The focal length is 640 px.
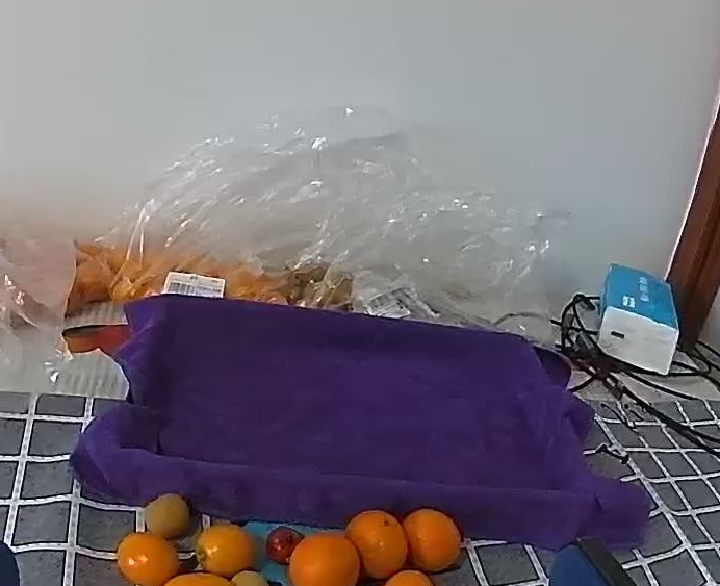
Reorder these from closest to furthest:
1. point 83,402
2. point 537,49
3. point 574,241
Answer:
point 83,402, point 537,49, point 574,241

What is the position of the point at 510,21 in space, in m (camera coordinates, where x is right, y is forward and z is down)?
(0.164, 0.624, -0.288)

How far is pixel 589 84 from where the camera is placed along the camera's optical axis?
0.673 meters

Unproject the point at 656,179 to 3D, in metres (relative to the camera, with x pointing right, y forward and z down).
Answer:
(0.377, 0.745, -0.149)

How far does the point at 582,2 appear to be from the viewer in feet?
2.064

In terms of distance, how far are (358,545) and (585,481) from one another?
0.174 meters

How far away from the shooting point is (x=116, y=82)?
1.863 feet

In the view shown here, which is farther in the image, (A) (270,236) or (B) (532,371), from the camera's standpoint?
(A) (270,236)

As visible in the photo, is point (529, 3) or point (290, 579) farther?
point (529, 3)

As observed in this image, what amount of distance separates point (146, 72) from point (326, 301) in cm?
28.3

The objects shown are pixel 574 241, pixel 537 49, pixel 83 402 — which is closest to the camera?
pixel 83 402

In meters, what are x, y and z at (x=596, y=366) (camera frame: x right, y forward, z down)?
(0.242, 0.617, 0.070)

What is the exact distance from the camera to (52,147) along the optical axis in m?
0.577

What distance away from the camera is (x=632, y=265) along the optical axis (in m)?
0.792

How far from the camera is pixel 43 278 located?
19.18 inches

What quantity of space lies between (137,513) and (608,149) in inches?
25.15

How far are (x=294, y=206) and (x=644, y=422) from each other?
39.5cm

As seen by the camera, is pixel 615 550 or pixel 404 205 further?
pixel 404 205

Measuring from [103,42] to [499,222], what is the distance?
42.0cm

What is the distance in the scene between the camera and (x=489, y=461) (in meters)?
0.463

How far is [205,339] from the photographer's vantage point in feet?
1.707

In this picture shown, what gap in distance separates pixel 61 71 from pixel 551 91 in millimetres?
512

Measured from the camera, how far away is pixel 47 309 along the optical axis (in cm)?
45.9
